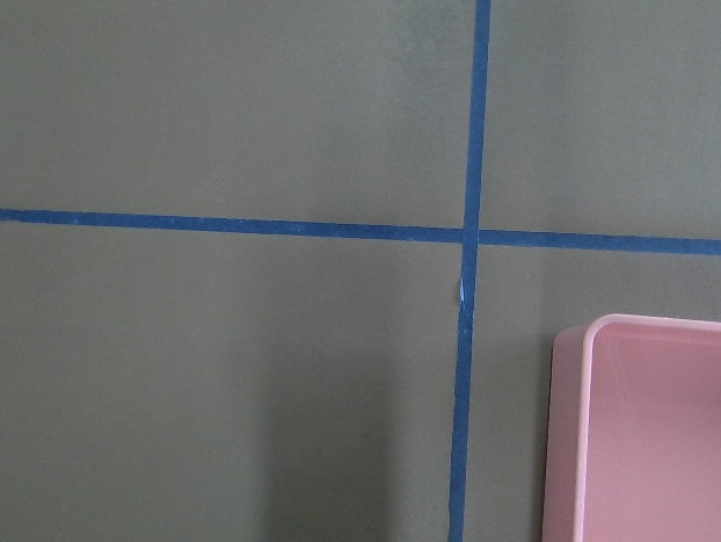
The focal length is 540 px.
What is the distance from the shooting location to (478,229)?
36.7 cm

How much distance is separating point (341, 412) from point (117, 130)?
0.27m

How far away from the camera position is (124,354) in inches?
15.38

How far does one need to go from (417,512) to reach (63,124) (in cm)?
38.4

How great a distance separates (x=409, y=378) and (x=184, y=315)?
0.548ft

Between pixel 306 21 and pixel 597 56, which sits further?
pixel 306 21

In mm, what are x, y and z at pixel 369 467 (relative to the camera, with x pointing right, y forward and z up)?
(6, 364, -133)

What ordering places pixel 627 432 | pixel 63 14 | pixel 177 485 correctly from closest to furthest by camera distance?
pixel 627 432
pixel 177 485
pixel 63 14

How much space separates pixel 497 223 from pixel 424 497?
0.624ft

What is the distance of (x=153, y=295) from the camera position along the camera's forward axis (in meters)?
0.39

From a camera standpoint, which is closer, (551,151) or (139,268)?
(551,151)

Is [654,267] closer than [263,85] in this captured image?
Yes

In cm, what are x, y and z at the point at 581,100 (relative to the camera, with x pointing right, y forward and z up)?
(15.1, 36.5, 11.7)

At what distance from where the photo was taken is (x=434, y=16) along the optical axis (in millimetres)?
381

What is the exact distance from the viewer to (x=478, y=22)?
0.38 m

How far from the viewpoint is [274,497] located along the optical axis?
370mm

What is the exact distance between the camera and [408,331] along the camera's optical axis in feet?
1.21

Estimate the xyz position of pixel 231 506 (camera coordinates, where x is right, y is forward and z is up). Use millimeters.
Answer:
(-90, 373, -163)

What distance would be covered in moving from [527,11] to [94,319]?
0.38 m

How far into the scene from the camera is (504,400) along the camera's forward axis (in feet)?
1.17

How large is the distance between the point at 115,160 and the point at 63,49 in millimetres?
101

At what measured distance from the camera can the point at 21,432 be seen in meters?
0.40

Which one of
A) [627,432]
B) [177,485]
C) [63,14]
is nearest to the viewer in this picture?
[627,432]
